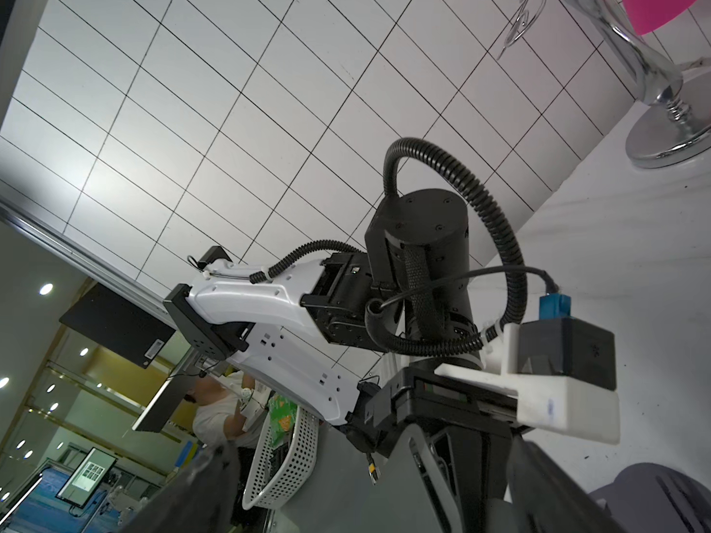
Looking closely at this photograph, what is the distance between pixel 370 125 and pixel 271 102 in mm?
199

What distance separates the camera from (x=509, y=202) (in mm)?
725

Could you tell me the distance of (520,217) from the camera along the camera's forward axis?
2.415 ft

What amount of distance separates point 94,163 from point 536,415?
861 millimetres

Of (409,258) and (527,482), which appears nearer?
(527,482)

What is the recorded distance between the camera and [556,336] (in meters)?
0.138

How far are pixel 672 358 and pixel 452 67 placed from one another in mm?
577

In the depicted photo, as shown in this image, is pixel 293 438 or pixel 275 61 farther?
pixel 293 438

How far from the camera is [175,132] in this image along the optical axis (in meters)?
0.675

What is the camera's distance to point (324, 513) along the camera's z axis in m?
0.672

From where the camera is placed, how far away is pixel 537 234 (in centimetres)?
61.5

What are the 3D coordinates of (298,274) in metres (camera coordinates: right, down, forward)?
(-0.058, 0.008, 0.340)

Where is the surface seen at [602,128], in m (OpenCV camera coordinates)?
(0.532, -0.278, 0.677)

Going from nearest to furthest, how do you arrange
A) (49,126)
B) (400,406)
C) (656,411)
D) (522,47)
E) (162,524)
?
(162,524) → (400,406) → (656,411) → (522,47) → (49,126)

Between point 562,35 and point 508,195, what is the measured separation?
294 mm

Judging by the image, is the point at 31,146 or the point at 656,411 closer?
the point at 656,411

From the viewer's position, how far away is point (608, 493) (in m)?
0.281

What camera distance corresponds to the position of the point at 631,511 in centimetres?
26.0

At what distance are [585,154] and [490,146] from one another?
0.215 m

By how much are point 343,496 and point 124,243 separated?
685 millimetres

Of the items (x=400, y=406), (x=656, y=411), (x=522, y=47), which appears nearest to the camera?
(x=400, y=406)

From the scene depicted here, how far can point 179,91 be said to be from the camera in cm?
65.2

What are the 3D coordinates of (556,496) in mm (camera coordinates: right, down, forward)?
(45, 48, 70)
